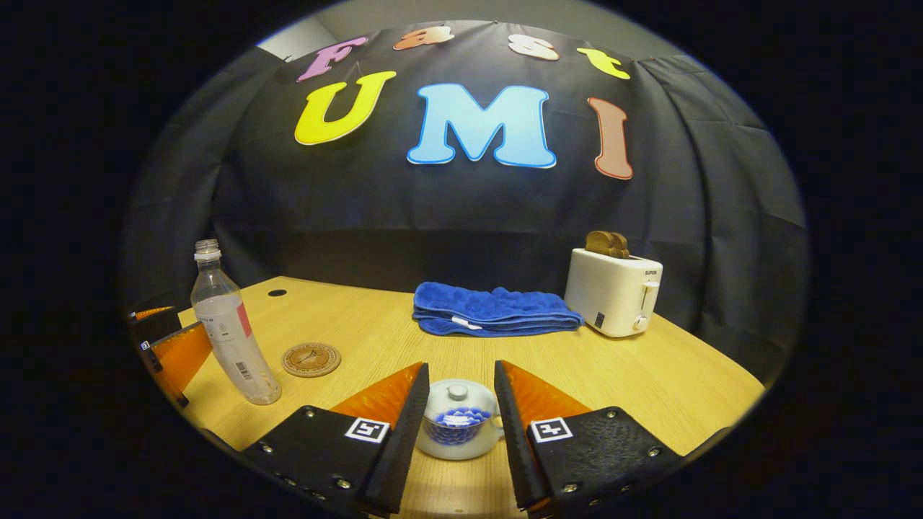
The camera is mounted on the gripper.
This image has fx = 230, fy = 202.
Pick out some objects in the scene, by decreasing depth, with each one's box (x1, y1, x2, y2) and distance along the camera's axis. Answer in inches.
1. colorful letter sign: [588, 97, 633, 179], 20.8 in
2. colorful letter sign: [407, 84, 556, 168], 19.6 in
3. blue towel: [413, 282, 583, 337], 17.5 in
4. white toaster: [565, 248, 663, 337], 14.0 in
5. round wooden coaster: [282, 342, 341, 378], 9.8 in
6. white blue lidded cup: [417, 378, 503, 460], 4.6 in

